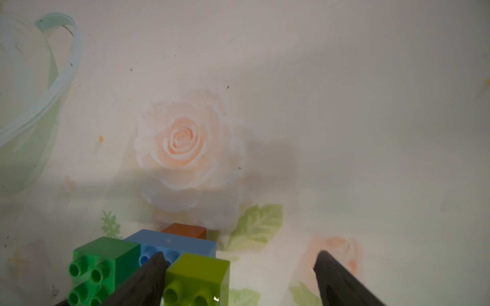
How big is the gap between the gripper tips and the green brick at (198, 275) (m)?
0.025

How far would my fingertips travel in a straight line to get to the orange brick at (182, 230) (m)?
0.072

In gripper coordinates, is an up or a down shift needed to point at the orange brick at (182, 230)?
down

